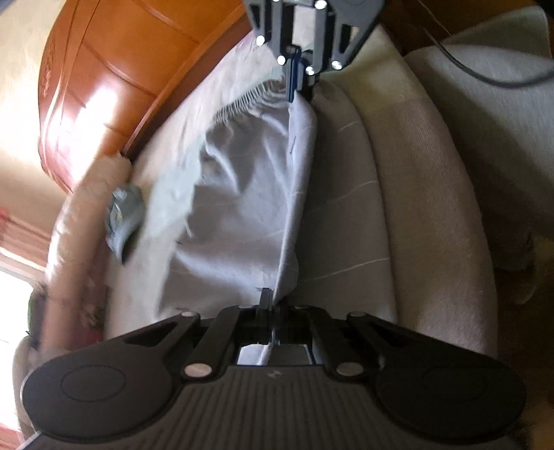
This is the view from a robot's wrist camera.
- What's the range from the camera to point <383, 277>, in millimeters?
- roughly 127 millimeters
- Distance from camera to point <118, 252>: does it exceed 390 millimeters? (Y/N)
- Y
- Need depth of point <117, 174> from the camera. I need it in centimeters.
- roughly 81.1 centimeters
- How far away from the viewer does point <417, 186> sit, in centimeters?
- roughly 13.2 centimeters
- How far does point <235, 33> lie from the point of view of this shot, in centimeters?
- roughly 50.9 centimeters
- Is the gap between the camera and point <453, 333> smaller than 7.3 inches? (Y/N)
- Y
